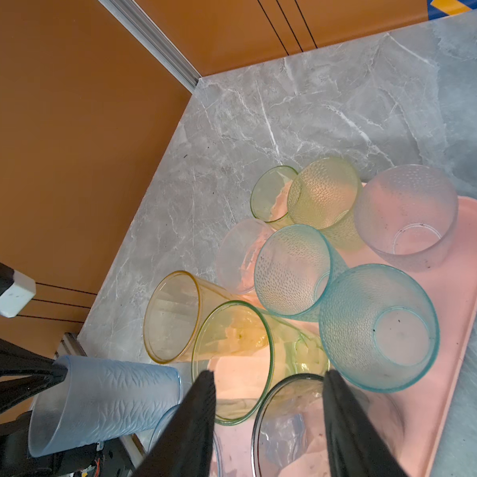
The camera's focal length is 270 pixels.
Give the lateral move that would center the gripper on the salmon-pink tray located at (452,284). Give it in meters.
right 0.174 meters
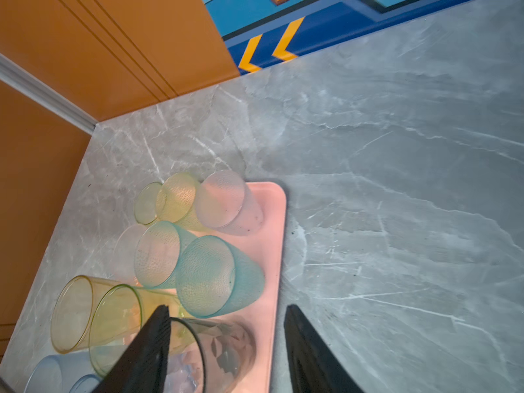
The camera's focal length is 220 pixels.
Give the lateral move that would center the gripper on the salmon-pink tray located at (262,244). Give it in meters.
right 0.047 meters
